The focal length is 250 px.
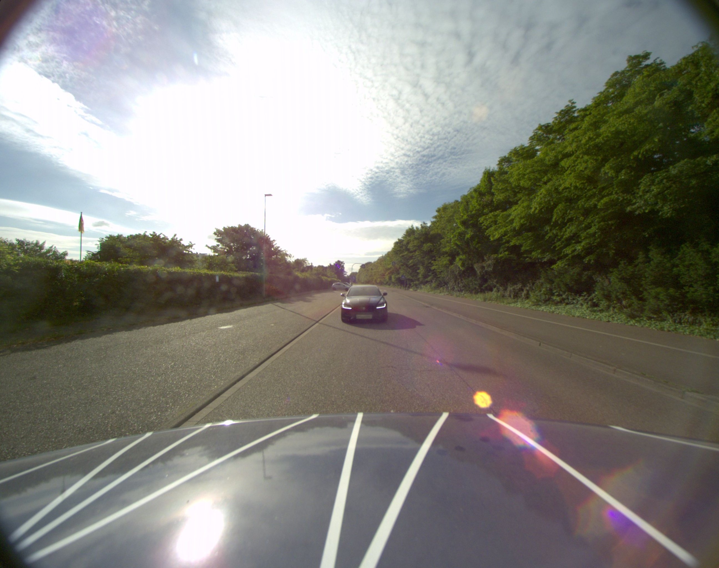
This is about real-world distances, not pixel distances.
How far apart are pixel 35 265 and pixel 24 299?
4.33 ft

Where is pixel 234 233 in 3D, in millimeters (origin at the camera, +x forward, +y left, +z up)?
(34620, 17302, 7288)

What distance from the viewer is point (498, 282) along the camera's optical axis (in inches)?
779

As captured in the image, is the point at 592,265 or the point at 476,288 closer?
the point at 592,265

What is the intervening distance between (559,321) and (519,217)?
675cm

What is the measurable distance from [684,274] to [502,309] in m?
7.30

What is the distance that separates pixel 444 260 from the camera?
115ft

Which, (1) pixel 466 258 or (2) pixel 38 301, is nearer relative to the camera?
(2) pixel 38 301

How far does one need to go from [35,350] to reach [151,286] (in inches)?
215

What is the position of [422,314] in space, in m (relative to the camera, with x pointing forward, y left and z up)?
(13.02, -3.15, -1.43)

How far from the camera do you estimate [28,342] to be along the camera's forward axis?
5945 mm

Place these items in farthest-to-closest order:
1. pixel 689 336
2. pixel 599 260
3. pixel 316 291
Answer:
pixel 316 291, pixel 599 260, pixel 689 336

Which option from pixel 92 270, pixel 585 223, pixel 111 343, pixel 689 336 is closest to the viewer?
pixel 111 343

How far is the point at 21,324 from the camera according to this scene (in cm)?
658

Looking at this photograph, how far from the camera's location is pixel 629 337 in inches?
280

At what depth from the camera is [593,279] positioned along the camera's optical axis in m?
12.0

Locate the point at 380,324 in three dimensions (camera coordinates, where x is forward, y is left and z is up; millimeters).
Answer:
(9723, -774, -1450)

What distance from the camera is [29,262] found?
7.52 metres

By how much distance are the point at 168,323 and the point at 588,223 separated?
17.4 metres

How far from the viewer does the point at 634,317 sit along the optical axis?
345 inches

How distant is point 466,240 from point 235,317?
19.8 meters

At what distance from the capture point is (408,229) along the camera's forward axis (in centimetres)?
5239

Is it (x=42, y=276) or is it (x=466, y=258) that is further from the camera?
(x=466, y=258)
